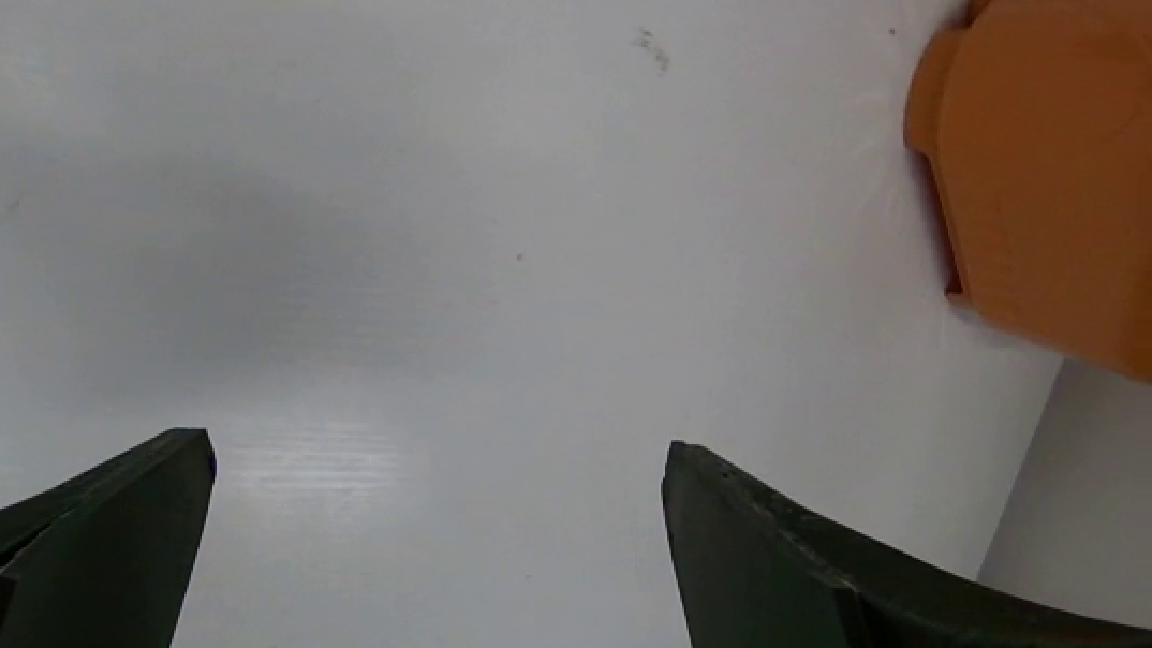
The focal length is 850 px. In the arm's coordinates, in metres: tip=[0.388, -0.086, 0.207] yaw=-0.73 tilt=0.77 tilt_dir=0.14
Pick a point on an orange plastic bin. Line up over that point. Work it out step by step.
Orange plastic bin: at (1030, 99)
Going straight down, the gripper lands at: (167, 261)
Gap right in the image ~ 0.425 m
Gap up in the image ~ 0.058 m
Image right, in the arm's axes = (cos(yaw), sin(yaw)) = (cos(-0.73), sin(-0.73)) = (0.745, -0.667)
Image up, in the arm's axes = (-sin(yaw), cos(yaw)) = (0.667, 0.745)
Move = gap right * image right + gap up * image up = 0.425 * (0.745, -0.667) + 0.058 * (0.667, 0.745) = (0.355, -0.240) m
Goal = tip + move = (0.388, -0.086) + (0.355, -0.240) = (0.743, -0.326) m
Distance to move = sqrt(0.355**2 + (-0.240)**2) = 0.429 m
Lined up to begin with (within 0.02 m)? 0.429 >= 0.02, so no
